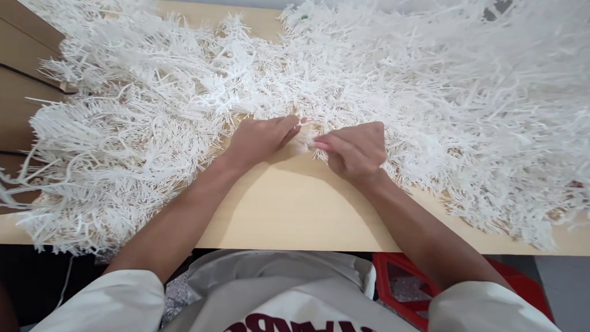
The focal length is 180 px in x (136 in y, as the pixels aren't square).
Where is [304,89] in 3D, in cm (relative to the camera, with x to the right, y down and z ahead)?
(1.6, -17.7, 31.5)

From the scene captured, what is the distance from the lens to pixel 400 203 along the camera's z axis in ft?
0.92

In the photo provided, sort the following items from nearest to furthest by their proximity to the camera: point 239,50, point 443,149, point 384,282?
point 239,50
point 443,149
point 384,282

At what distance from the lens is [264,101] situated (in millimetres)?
287

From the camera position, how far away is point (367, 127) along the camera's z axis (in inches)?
7.91

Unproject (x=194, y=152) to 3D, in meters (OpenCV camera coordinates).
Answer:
(-0.160, -0.028, 0.269)

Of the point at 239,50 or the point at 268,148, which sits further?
the point at 239,50

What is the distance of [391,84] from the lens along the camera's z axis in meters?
0.33

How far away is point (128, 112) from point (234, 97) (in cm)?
16.2

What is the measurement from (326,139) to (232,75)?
0.22m

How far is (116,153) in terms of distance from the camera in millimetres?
206

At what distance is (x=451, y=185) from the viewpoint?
350 mm

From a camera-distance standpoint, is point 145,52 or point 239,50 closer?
point 145,52

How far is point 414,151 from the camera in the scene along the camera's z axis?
0.33m

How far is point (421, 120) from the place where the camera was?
0.34m

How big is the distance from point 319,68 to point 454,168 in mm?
319

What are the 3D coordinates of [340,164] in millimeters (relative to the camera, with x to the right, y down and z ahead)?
(54, -4, 233)

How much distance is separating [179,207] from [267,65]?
1.129ft

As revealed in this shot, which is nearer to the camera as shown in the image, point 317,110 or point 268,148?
point 268,148

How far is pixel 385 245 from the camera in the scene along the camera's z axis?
320mm

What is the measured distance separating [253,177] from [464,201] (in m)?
0.35

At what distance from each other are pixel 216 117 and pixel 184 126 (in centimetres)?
5.4

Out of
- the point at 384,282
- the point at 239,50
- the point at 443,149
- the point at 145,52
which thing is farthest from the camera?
the point at 384,282
